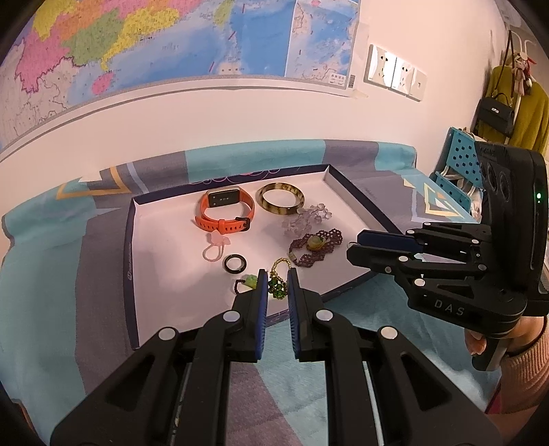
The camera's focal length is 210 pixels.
- the surface at (322,349) camera depth: 6.5cm.
- nearest pick (the surface at (299,155), the surface at (395,230)): The surface at (395,230).
- the surface at (269,395) depth value: 12.1cm.
